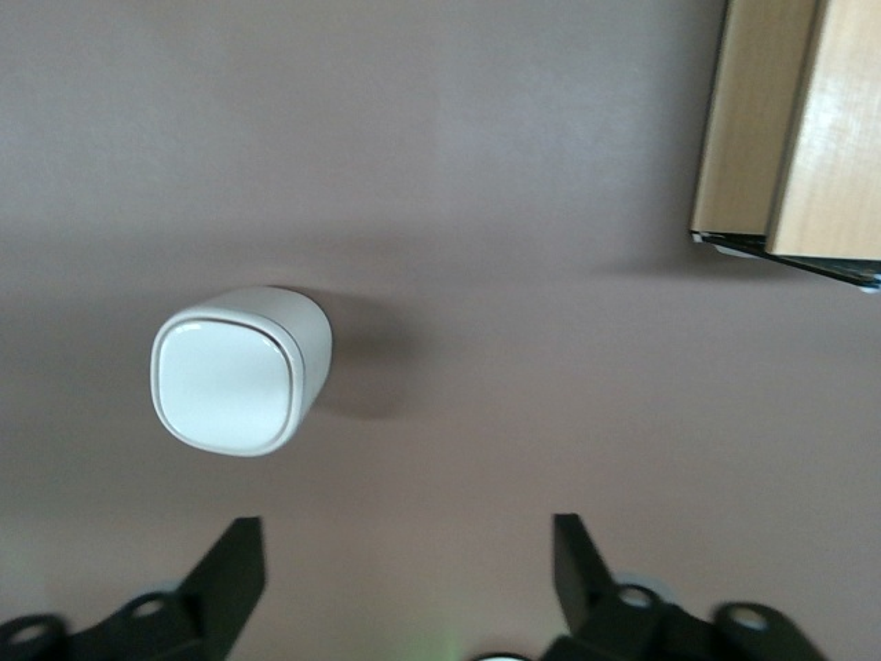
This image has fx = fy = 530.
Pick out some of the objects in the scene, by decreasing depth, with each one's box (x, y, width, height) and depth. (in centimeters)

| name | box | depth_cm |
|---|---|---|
| white plastic container | [151, 286, 181, 170] | 44.1 |
| light wooden box | [691, 0, 190, 260] | 35.3 |

